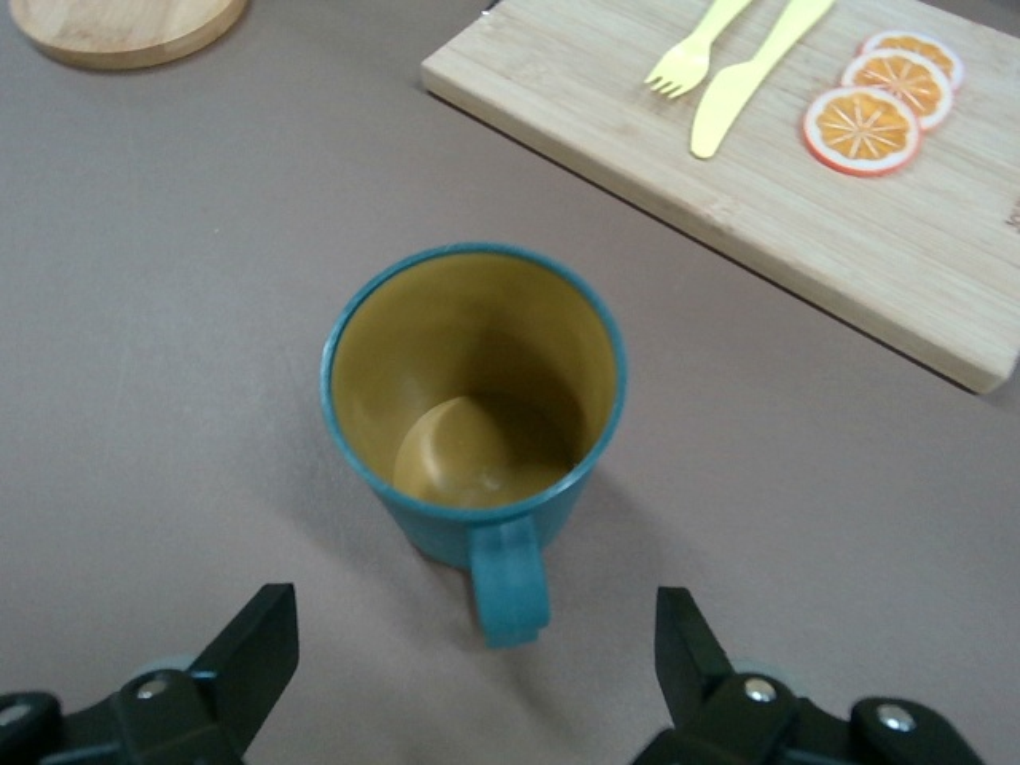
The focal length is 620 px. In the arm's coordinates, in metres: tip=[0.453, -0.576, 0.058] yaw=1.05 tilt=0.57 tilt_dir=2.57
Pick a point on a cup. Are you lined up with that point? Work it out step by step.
Cup: at (472, 381)
Spot straight below the gripper: (476, 623)
Error right in the image ≈ -0.004 m
Error up in the image ≈ 0.100 m
Image right, in the arm's axes = (cos(yaw), sin(yaw)) = (cos(1.05), sin(1.05)) = (0.498, 0.867)
Image up, in the arm's axes = (-sin(yaw), cos(yaw)) = (-0.867, 0.498)
Move = error right · image right + error up · image up = -0.004 · (0.498, 0.867) + 0.100 · (-0.867, 0.498) = (-0.089, 0.046) m
New position = tip + move = (0.453, -0.576) + (-0.089, 0.046) = (0.364, -0.530) m
Length of the move = √((-0.089)² + 0.046²) = 0.100 m
Lined up (within 0.02 m)? 0.100 ≥ 0.02, so no
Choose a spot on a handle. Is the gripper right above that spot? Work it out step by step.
Handle: at (507, 572)
Spot straight below the gripper: (476, 623)
Error right in the image ≈ 0.008 m
Error up in the image ≈ 0.009 m
Image right, in the arm's axes = (cos(yaw), sin(yaw)) = (cos(1.05), sin(1.05)) = (0.498, 0.867)
Image up, in the arm's axes = (-sin(yaw), cos(yaw)) = (-0.867, 0.498)
Move = error right · image right + error up · image up = 0.008 · (0.498, 0.867) + 0.009 · (-0.867, 0.498) = (-0.004, 0.011) m
New position = tip + move = (0.453, -0.576) + (-0.004, 0.011) = (0.449, -0.565) m
Length of the move = √((-0.004)² + 0.011²) = 0.012 m
Lined up (within 0.02 m)? 0.012 < 0.02, so yes
